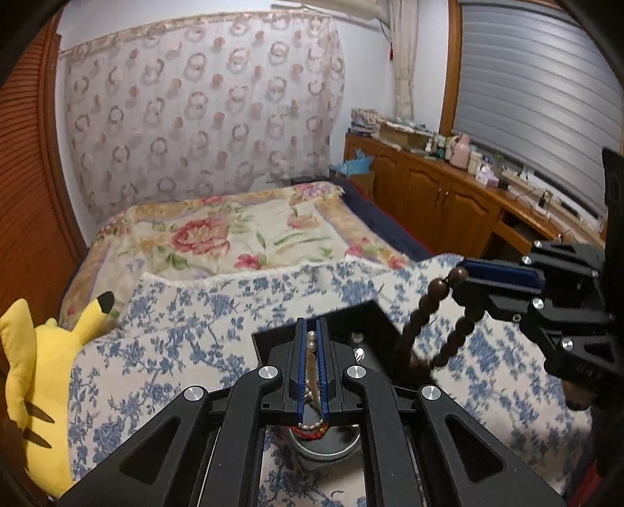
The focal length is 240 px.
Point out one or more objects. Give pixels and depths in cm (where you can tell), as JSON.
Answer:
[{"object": "bed", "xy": [163, 339], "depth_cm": 24.1}, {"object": "pearl strand", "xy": [311, 339]}]

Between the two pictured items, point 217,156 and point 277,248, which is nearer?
point 277,248

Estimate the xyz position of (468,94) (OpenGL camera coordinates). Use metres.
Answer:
(1.198, 1.312, -1.184)

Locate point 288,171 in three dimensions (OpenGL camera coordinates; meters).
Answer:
(-0.205, 0.818, -1.984)

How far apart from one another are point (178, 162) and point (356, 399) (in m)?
1.977

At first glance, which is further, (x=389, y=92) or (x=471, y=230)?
(x=389, y=92)

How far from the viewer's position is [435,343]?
0.264 meters

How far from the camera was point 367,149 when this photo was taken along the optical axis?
1.794m

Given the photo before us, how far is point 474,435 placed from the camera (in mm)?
42

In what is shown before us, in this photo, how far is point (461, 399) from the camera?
7.86 inches

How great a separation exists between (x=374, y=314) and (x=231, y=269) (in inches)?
24.49

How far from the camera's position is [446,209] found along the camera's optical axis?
50.93 inches

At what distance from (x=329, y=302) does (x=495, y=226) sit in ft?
4.019

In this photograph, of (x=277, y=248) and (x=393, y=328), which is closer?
(x=393, y=328)

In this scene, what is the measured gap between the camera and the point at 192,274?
2.384 ft

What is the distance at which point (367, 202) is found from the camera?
1229 millimetres

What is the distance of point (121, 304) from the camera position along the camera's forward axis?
54.8 centimetres

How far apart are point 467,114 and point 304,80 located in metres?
1.320
